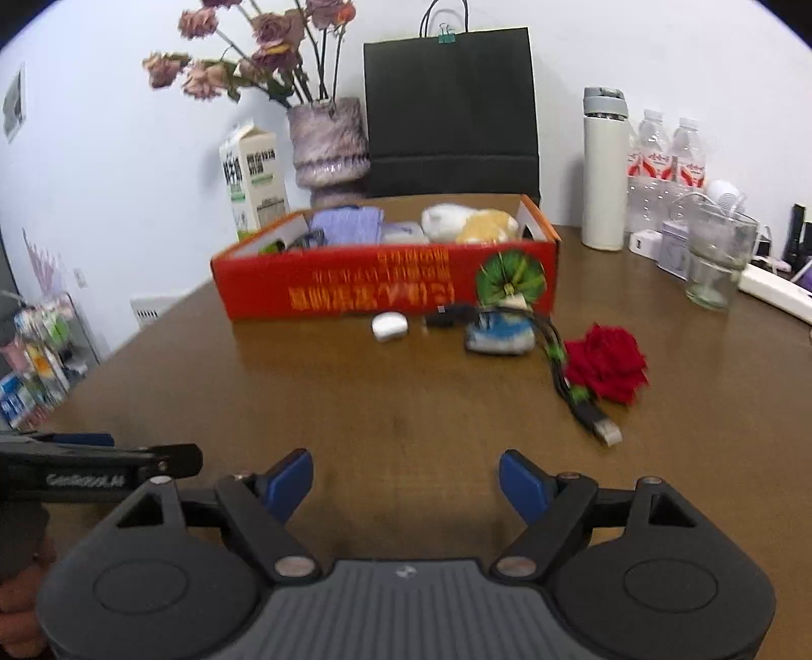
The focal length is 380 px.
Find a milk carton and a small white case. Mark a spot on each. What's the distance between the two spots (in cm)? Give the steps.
Milk carton: pixel (254, 178), depth ~ 48.5 cm
Small white case: pixel (390, 326), depth ~ 29.8 cm
Gap across the image ~ 33.3 cm
Depth gap = 48.5 - 29.8 = 18.7 cm
Distance = sqrt(gap across the image**2 + depth gap**2) = sqrt(33.3**2 + 18.7**2) = 38.2 cm
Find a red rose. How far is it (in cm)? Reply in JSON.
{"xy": [607, 363], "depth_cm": 20.7}
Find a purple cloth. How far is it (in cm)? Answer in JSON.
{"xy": [348, 226], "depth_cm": 40.1}
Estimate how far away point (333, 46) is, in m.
0.45
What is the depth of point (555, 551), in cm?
6.0
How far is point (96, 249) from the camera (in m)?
0.94
